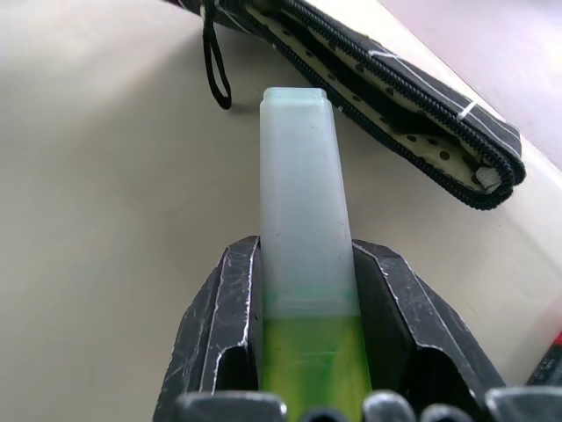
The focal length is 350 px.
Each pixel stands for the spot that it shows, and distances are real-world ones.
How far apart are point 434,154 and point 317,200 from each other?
84 millimetres

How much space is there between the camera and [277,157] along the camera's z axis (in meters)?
0.101

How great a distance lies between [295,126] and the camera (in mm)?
108

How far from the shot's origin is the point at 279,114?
0.362 ft

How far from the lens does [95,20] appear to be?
0.793 feet

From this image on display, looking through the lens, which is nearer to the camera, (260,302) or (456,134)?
(260,302)

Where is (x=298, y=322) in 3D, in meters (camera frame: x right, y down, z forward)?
(0.005, 0.025, 0.079)

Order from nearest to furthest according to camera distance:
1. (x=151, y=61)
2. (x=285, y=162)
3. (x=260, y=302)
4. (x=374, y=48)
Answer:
(x=260, y=302)
(x=285, y=162)
(x=374, y=48)
(x=151, y=61)

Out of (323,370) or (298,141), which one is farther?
(298,141)

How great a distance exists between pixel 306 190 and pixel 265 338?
40 mm

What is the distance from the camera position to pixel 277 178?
0.098 m

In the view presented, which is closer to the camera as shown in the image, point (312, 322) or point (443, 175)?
point (312, 322)

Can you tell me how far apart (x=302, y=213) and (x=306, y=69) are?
0.110m

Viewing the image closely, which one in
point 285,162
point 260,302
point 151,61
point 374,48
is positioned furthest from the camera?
point 151,61

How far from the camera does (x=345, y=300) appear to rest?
82 mm

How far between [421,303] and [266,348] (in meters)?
0.034

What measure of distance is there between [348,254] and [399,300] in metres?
0.025

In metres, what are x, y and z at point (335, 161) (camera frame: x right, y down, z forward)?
(0.018, -0.015, 0.103)

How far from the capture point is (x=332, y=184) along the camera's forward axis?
0.320ft

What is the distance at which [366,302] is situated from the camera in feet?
0.253

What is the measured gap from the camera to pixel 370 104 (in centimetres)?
16.3

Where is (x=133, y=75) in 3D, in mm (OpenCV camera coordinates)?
(-92, -87, 222)

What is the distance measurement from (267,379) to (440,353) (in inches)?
1.43
